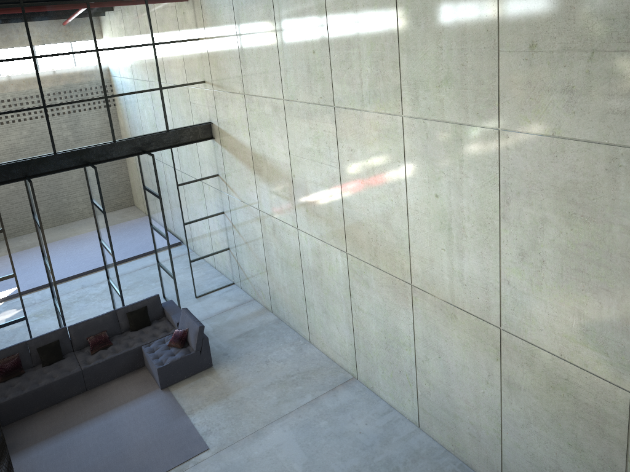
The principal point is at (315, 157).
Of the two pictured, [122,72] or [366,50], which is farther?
[122,72]

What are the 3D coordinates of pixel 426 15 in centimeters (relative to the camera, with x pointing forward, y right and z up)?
(592, 122, 155)

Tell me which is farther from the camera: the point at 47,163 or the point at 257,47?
the point at 47,163

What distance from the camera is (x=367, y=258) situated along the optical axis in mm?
7865

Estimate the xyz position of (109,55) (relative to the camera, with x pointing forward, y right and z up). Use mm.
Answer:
(10238, -3903, 1929)

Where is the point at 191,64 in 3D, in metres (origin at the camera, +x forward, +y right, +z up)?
(11.18, -2.55, 1.93)

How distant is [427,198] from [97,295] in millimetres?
9317

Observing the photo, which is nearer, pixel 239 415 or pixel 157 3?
pixel 239 415

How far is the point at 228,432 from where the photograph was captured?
799 centimetres

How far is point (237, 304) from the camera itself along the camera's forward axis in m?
11.6

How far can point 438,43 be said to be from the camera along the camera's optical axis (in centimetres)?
585

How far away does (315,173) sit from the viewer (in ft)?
28.0

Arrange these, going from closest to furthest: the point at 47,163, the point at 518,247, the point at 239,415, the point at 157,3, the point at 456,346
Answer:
the point at 518,247 < the point at 456,346 < the point at 239,415 < the point at 47,163 < the point at 157,3

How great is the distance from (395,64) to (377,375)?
16.0ft

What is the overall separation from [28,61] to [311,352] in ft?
23.6

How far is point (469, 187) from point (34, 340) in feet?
26.1

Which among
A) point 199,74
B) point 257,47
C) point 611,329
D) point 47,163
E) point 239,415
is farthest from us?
point 199,74

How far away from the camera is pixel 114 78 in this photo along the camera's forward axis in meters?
10.4

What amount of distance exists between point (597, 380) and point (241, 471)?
477 cm

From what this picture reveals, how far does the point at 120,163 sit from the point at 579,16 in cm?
1659

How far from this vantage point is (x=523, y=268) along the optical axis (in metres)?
5.57

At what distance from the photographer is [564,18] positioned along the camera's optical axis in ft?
15.2

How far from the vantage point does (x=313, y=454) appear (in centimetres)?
746
